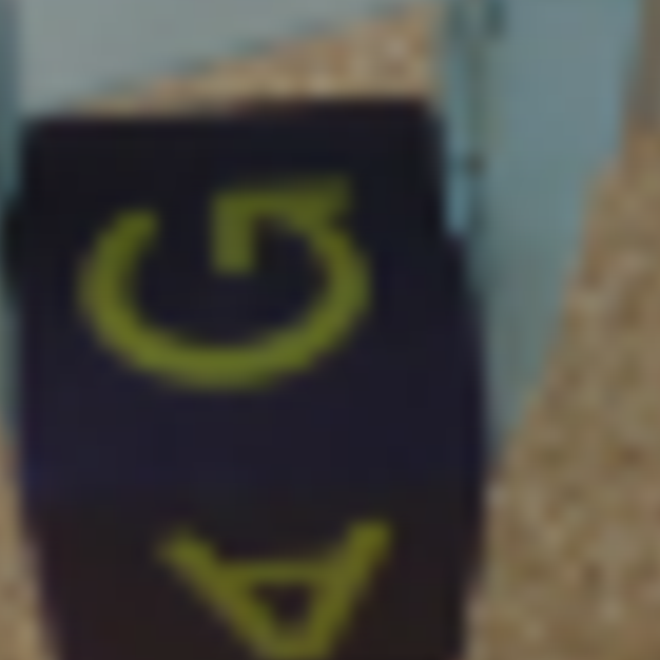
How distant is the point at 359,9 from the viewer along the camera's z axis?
0.45m

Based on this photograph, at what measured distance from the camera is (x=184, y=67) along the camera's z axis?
445mm

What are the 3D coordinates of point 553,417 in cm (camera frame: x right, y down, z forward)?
(4.1, 1.6, 37.9)

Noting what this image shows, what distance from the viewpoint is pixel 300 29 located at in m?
0.45

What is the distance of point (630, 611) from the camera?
0.35 m

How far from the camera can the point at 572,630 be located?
13.79 inches

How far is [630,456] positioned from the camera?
1.214ft

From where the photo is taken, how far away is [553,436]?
376 mm

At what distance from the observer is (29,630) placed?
0.37 metres

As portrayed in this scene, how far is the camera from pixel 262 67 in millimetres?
436
